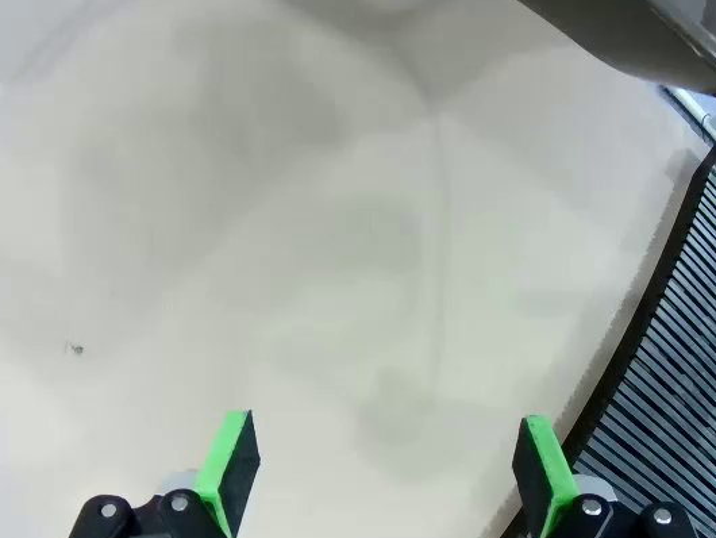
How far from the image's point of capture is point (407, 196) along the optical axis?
28.6cm

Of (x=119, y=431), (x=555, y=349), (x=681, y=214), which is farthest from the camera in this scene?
(x=681, y=214)

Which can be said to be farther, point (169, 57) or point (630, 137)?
point (630, 137)

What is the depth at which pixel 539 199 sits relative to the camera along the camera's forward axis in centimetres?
29.6

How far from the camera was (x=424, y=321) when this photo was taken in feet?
0.893

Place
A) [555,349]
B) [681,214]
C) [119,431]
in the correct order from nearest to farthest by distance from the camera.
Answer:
[119,431]
[555,349]
[681,214]

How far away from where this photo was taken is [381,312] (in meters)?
0.270

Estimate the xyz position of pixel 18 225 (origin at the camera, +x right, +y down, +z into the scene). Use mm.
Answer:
(-216, -30, 255)

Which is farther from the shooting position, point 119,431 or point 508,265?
point 508,265

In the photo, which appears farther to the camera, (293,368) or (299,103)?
(299,103)

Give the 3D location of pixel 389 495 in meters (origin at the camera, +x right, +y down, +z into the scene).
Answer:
(0.017, 0.126, 0.251)

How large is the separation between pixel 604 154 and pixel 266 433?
0.951 ft

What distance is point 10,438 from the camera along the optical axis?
230 mm

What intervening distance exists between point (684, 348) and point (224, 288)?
0.290m

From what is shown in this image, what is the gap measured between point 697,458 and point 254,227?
32.5 cm

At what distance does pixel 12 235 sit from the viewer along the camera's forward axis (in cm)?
25.3

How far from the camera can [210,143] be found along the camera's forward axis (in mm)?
278

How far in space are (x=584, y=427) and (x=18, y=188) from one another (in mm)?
387

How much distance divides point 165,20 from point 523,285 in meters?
0.300

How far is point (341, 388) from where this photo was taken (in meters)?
0.260

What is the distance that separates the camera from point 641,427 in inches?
9.90

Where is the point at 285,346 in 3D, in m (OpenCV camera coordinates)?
(-0.040, 0.042, 0.261)

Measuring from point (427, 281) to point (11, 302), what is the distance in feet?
0.841
